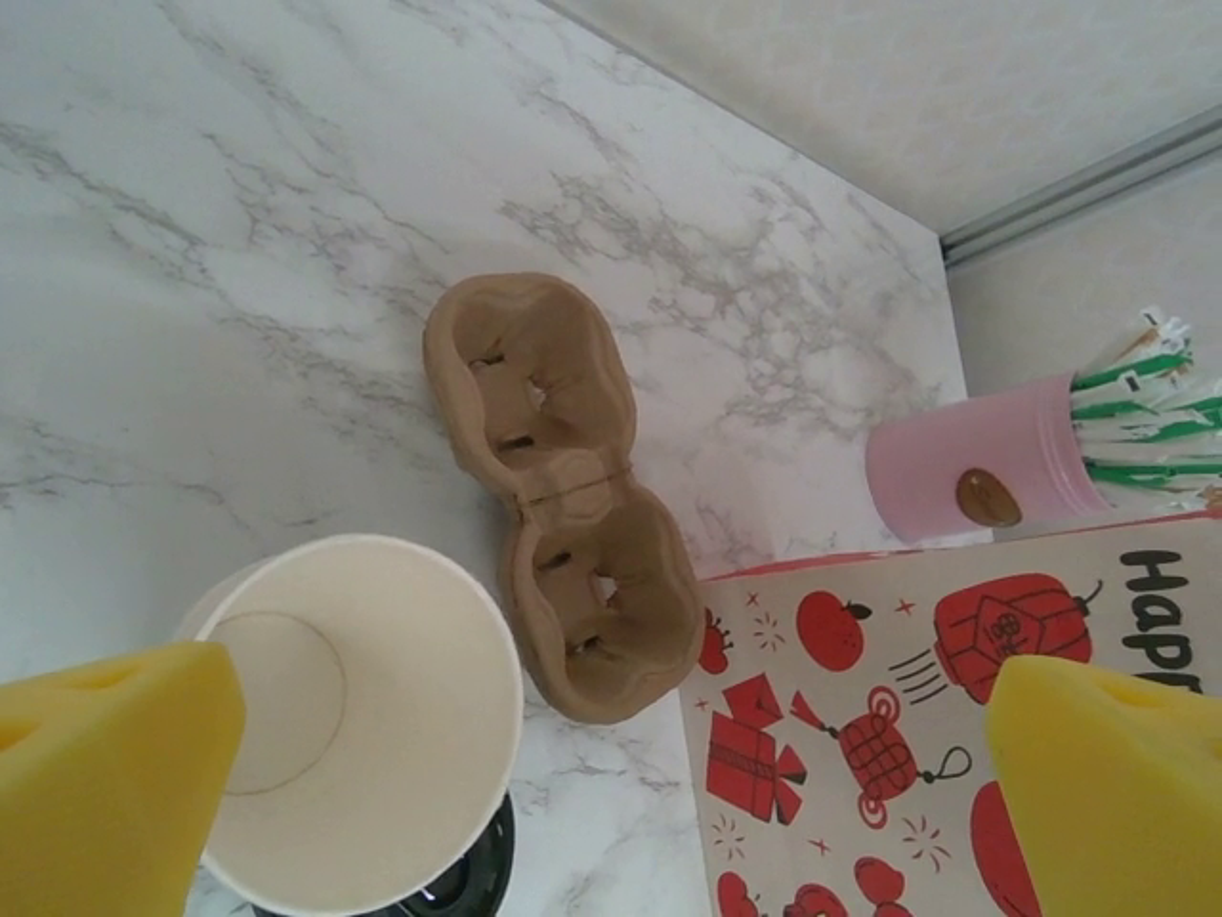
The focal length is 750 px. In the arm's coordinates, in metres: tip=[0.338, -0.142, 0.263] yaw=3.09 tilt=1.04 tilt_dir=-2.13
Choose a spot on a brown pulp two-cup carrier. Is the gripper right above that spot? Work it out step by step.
Brown pulp two-cup carrier: at (527, 377)
Going straight down, the gripper lands at: (189, 700)
Offset right in the picture: about 0.130 m
Offset up in the picture: about 0.169 m
Picture right, in the arm's axes = (cos(yaw), sin(yaw)) = (cos(3.09), sin(3.09)) = (-0.999, 0.052)
Picture up, in the arm's axes = (-sin(yaw), cos(yaw)) = (-0.052, -0.999)
Move = offset right * picture right + offset up * picture up = 0.130 * (-0.999, 0.052) + 0.169 * (-0.052, -0.999) = (-0.139, -0.162) m
Target = tip + move = (0.338, -0.142) + (-0.139, -0.162) = (0.199, -0.304) m
Length of the move = sqrt((-0.139)^2 + (-0.162)^2) = 0.213 m
Lined up (within 0.02 m)? 0.213 >= 0.02, so no
